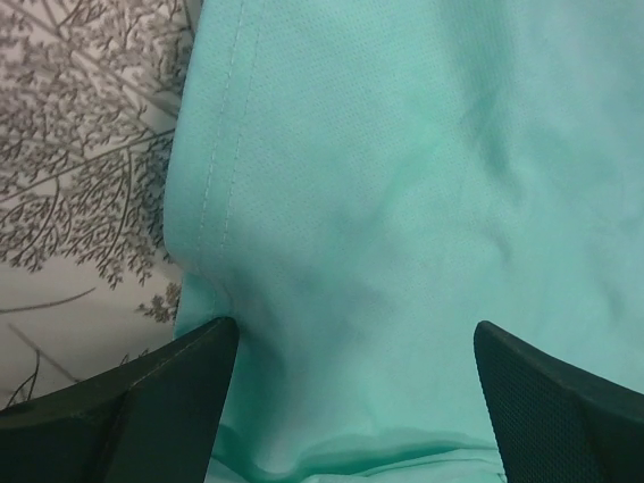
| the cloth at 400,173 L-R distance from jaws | right 2cm |
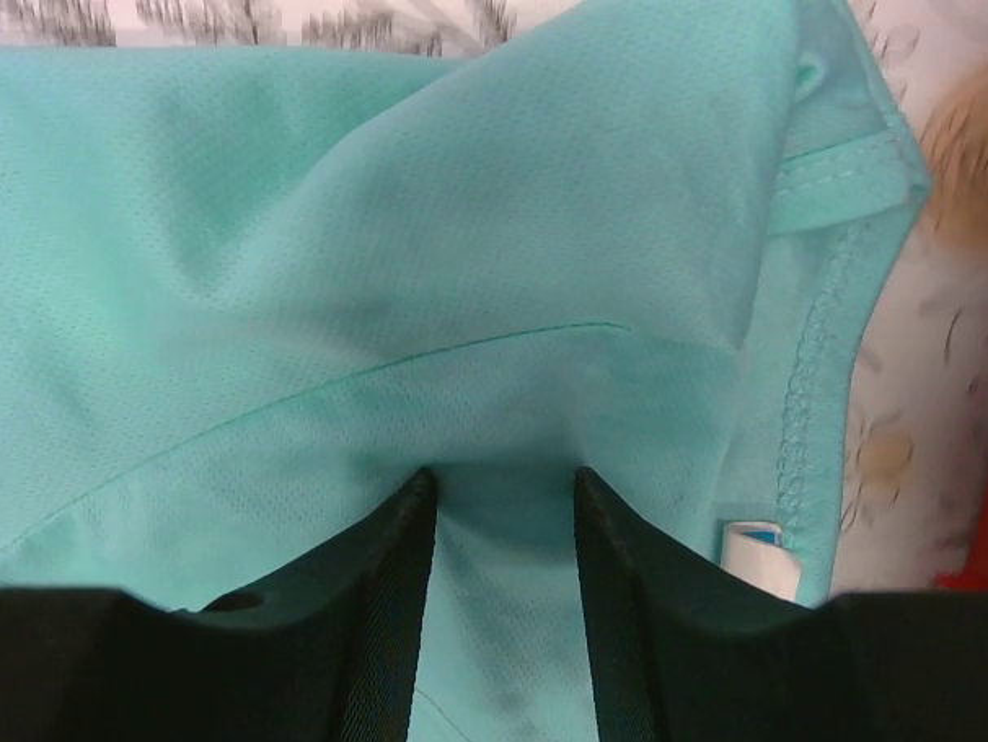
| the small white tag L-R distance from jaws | right 6cm |
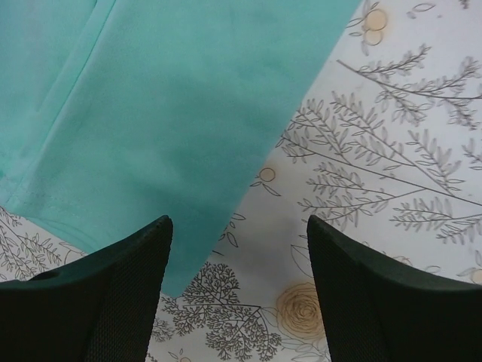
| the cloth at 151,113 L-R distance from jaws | left 5cm |
